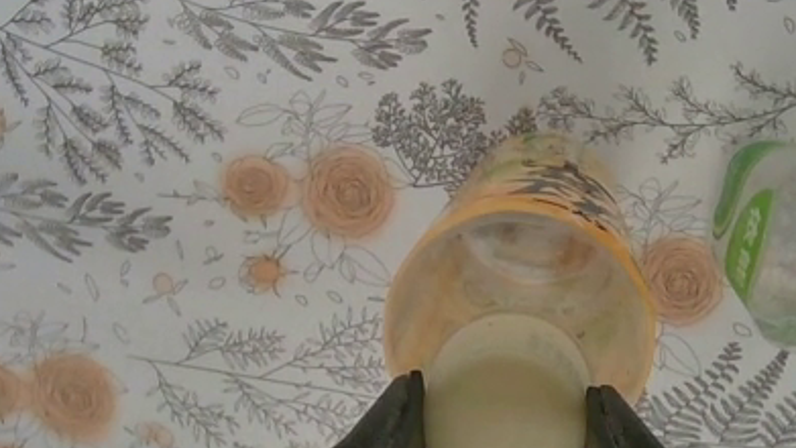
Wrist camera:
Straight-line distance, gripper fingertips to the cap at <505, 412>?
13 mm

